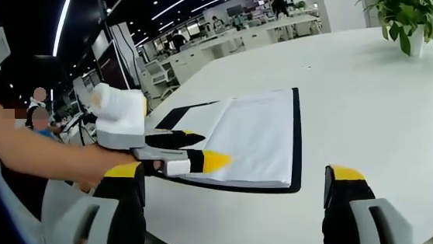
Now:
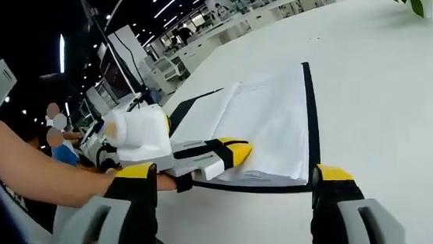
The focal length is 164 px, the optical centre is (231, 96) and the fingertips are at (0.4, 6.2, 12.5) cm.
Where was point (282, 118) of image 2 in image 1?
[270, 135]
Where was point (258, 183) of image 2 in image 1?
[246, 184]
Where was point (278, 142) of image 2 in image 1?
[267, 154]
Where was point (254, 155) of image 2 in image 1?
[244, 163]
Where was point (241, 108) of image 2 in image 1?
[234, 123]
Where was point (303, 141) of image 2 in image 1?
[288, 155]
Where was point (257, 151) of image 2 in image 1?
[247, 160]
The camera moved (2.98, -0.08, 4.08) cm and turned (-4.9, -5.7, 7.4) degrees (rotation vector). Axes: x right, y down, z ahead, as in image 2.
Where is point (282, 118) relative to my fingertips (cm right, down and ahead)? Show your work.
In image 1: (270, 135)
Lens distortion: small
Without the rotation = (270, 135) rotated by (4.9, 5.7, -7.4) degrees = (291, 115)
Disparity in x = 291 - 282 = 9 px, too small to triangulate
Estimated depth ~ 26.0 cm
Right of the camera ~ 8.3 cm
Down from the camera ~ 3.5 cm
From the fingertips = (right, down, depth) - fingertips = (8.3, 3.5, 26.0) - (0.4, 6.2, 12.5) = (7.9, -2.7, 13.5) cm
If I closed now, would that point be between the fingertips? no
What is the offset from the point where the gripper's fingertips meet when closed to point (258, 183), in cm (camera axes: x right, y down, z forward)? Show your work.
In image 1: (246, 184)
Lens distortion: too large to triangulate
Estimated depth ~ 19.3 cm
Right of the camera ~ 3.5 cm
Down from the camera ~ 11.3 cm
From the fingertips = (right, down, depth) - fingertips = (3.5, 11.3, 19.3) - (0.4, 6.2, 12.5) = (3.1, 5.1, 6.8) cm
If I closed now, would that point be between the fingertips? no
